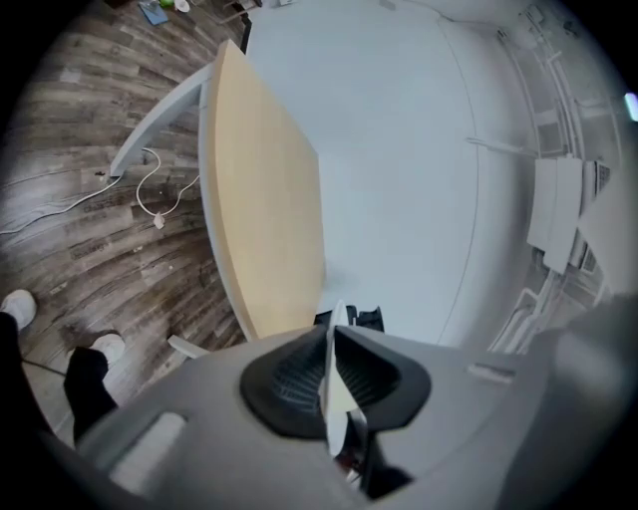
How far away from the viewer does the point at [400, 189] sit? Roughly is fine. The point at [400, 189] sits about 103 cm away.
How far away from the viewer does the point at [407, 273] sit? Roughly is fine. The point at [407, 273] sits about 126 cm away.
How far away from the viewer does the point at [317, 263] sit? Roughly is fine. The point at [317, 263] sits about 98 cm away.
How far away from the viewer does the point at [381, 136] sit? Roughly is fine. The point at [381, 136] sits about 91 cm away.
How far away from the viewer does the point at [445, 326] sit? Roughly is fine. The point at [445, 326] sits about 148 cm away.
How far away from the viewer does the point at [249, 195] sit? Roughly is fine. The point at [249, 195] sits about 30 cm away.
